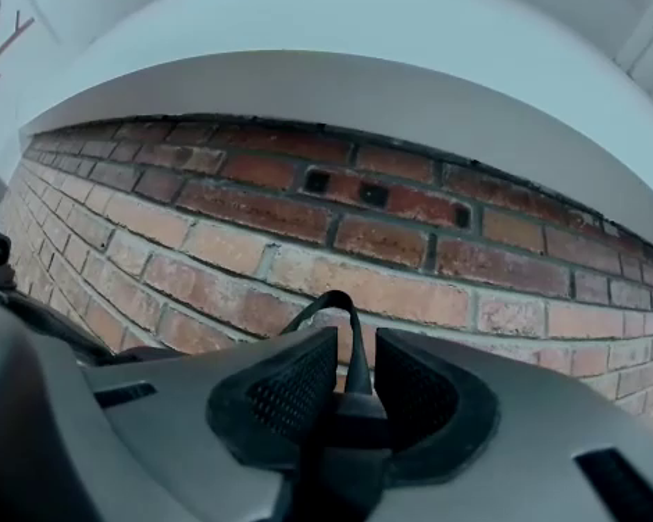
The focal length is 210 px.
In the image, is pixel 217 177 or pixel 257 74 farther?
pixel 217 177

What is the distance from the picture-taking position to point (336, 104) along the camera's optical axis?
7.67 inches

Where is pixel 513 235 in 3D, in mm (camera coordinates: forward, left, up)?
(220, -251, 27)

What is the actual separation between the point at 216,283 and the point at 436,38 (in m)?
0.39

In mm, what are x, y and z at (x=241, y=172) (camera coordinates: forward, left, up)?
(280, 125, 122)

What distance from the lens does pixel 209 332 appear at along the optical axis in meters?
0.24

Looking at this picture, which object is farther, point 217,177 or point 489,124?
point 217,177

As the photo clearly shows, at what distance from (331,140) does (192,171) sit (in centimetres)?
22.3

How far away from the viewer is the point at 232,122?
30.8 centimetres

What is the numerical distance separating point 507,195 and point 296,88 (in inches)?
12.60

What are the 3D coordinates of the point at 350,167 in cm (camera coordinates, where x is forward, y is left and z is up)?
(26.4, -3.1, 12.5)

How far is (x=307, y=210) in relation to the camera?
25.7 centimetres

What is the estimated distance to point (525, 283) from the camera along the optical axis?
20.6cm

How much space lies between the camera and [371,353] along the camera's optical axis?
0.21 metres

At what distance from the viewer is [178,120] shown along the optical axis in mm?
331

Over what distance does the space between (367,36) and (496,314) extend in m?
0.35

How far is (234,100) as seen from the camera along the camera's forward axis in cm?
22.5

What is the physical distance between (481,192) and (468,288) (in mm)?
139

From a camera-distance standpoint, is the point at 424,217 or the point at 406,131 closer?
the point at 406,131

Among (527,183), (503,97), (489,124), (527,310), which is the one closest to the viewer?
(503,97)

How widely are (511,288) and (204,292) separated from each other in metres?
0.38

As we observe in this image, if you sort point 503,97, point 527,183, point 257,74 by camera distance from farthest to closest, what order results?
point 527,183 > point 257,74 > point 503,97

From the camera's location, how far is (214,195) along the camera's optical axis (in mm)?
277
